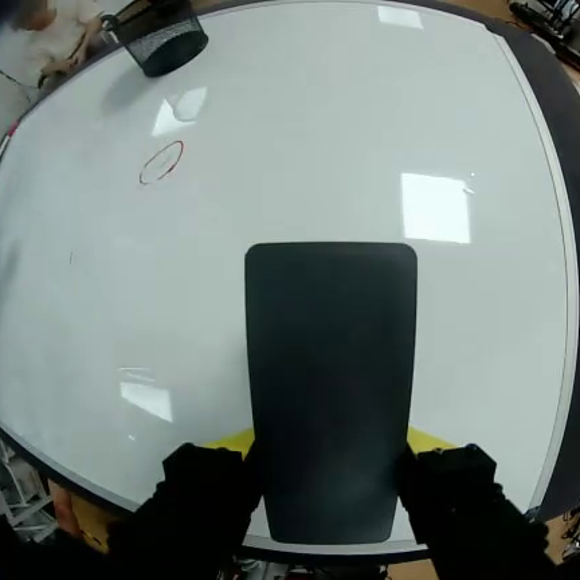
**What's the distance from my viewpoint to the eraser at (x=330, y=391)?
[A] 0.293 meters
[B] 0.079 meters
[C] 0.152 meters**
[B] 0.079 meters

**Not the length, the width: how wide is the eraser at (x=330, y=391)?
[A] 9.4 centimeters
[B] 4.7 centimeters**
[B] 4.7 centimeters

